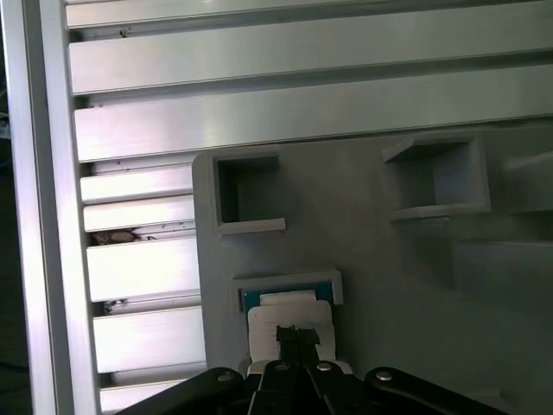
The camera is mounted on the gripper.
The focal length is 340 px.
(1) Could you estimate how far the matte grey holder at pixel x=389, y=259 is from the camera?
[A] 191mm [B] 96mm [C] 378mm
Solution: [A]
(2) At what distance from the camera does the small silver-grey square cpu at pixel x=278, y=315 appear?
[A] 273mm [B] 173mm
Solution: [B]
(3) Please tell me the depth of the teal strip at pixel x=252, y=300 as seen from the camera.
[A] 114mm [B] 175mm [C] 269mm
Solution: [B]
